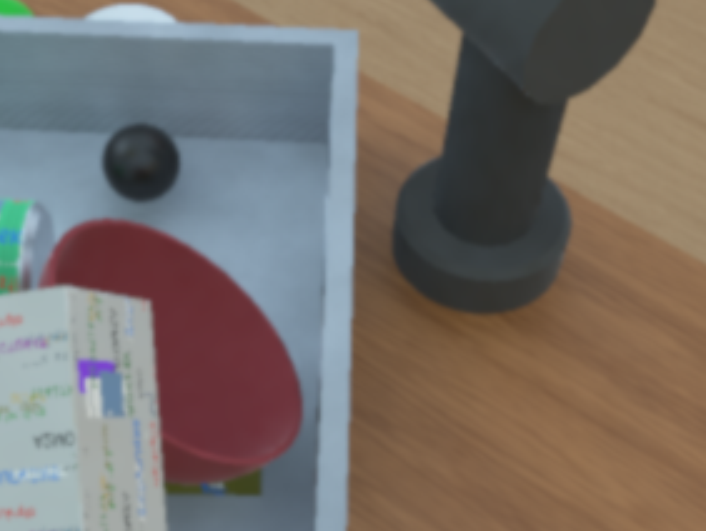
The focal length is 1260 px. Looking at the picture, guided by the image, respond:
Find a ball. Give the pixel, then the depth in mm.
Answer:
(141, 161), 661 mm

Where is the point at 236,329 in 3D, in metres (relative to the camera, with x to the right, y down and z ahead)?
(-0.053, 0.029, 0.574)

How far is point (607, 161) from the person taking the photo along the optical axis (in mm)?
2035

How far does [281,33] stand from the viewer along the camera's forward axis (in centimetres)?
67.7

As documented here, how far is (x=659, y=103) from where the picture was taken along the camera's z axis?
2126 mm

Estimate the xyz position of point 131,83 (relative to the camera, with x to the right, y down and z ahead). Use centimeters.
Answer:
(-12.2, -10.0, 69.6)

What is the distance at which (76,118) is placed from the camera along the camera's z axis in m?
0.72

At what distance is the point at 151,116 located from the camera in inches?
28.11

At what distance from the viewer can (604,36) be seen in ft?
1.78

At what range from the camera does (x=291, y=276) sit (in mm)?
665

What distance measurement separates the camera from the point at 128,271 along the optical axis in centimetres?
56.0
